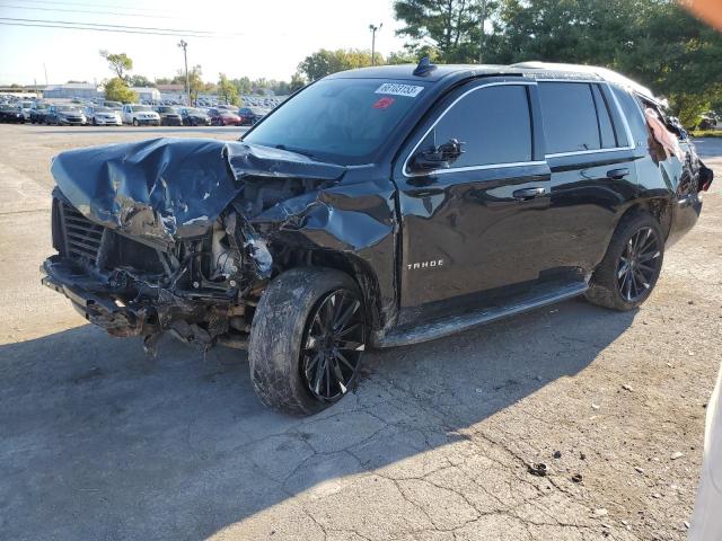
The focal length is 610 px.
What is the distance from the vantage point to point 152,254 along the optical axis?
361 cm

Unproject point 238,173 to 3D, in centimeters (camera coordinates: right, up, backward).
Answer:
(-64, 51, -320)

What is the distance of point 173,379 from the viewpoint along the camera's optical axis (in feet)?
13.2

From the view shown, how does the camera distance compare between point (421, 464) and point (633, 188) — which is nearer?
point (421, 464)

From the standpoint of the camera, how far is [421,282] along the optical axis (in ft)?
12.7

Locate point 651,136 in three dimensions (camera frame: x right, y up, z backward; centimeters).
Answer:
(266, 122, -557)

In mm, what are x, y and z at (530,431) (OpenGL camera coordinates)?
(992, -939, -3557)

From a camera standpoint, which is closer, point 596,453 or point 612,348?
point 596,453

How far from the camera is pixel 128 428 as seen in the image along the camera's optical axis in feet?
11.2

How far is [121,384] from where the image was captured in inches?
154

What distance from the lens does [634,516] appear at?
113 inches

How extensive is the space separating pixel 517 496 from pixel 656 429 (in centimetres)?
122

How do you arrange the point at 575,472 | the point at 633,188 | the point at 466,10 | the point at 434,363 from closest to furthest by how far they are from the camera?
the point at 575,472, the point at 434,363, the point at 633,188, the point at 466,10

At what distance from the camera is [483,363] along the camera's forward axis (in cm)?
443

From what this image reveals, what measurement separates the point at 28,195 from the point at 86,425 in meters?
8.59

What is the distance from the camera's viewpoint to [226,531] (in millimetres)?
2670

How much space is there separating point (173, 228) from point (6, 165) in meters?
14.4

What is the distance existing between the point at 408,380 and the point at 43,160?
15.5 metres

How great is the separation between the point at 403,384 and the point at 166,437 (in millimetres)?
1535

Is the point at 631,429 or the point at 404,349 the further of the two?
the point at 404,349

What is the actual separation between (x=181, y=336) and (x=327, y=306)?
33.6 inches

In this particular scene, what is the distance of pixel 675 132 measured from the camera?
618cm

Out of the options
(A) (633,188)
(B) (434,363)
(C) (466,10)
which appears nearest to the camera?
(B) (434,363)
